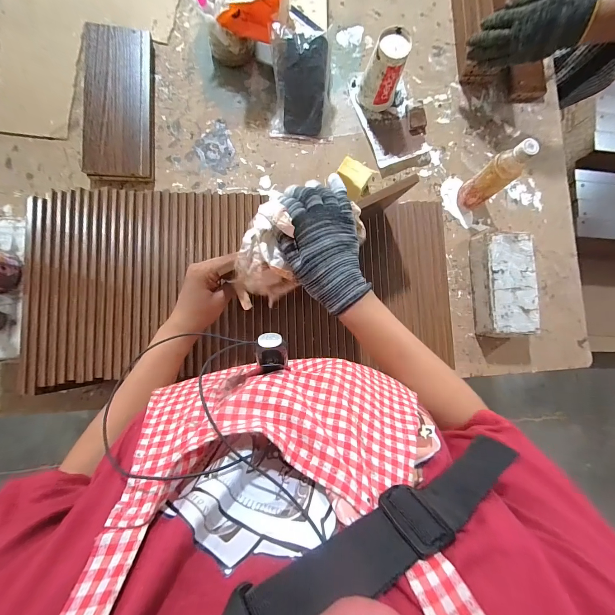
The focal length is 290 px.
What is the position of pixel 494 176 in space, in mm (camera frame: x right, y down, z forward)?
(348, -244, 546)

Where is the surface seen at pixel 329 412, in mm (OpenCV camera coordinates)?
(17, 78, 219)

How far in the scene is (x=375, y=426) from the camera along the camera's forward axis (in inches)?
8.68

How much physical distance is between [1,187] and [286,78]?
1.900 feet

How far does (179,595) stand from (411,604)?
11.0 centimetres

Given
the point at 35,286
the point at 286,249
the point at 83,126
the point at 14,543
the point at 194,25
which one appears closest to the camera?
the point at 14,543

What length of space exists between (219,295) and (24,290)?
0.307 meters

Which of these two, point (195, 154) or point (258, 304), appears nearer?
point (258, 304)

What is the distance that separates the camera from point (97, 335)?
441 mm

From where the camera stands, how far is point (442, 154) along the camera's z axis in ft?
2.175

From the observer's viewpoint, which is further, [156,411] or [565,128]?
[565,128]

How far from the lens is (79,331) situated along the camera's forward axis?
437 millimetres

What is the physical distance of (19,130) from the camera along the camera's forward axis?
55.9 cm

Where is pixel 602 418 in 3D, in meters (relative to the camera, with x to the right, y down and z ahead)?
(1.694, 0.637, 1.684)

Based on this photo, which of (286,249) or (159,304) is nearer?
(286,249)

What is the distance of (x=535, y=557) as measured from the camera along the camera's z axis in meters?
0.153

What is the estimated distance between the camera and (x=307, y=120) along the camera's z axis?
0.618 m

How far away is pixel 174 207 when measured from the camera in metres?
0.478

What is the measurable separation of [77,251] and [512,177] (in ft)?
2.445

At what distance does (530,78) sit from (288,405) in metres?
0.913

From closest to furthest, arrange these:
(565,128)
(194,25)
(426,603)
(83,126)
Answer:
(426,603), (83,126), (194,25), (565,128)

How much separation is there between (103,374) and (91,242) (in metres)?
0.205

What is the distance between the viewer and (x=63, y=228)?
0.451 m
